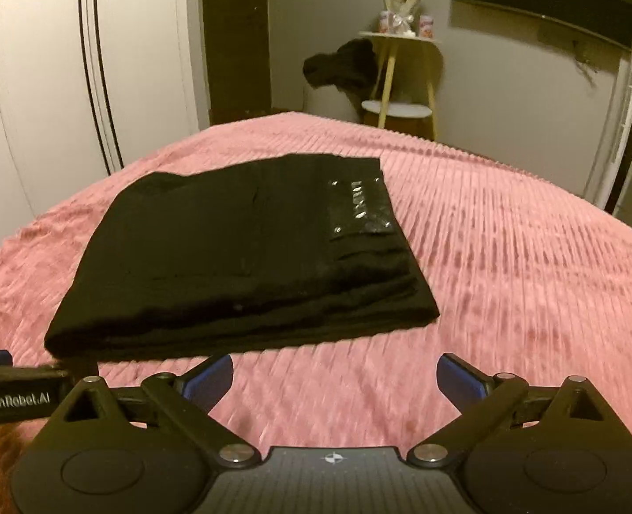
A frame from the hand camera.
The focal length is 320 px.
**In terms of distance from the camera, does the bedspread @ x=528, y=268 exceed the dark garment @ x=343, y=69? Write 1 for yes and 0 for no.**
0

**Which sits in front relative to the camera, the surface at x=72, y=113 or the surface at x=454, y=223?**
The surface at x=454, y=223.

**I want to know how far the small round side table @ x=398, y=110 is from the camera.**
166.4 centimeters.

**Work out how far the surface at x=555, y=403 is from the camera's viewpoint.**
6.3 centimeters.

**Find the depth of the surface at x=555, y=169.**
153.2 centimeters.

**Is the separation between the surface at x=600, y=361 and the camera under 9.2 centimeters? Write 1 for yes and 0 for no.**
0

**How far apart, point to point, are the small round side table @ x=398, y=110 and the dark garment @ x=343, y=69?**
44.3 centimeters.

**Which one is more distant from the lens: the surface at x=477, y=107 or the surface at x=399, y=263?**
The surface at x=477, y=107.

